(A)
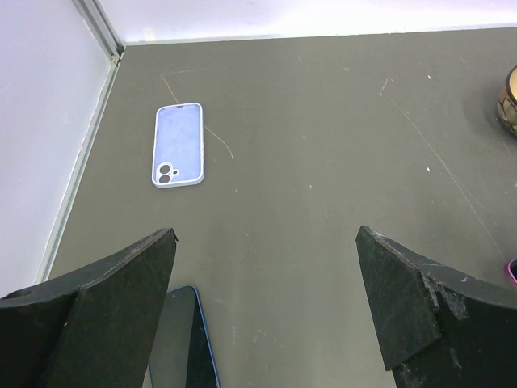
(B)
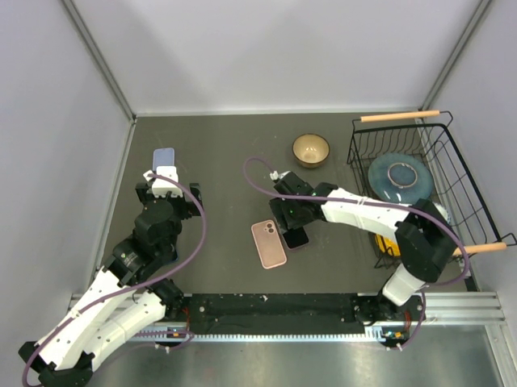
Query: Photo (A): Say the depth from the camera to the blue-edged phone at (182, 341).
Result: 35.6cm
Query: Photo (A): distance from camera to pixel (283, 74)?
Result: 55.4cm
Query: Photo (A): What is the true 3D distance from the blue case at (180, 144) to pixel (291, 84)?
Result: 21.6cm
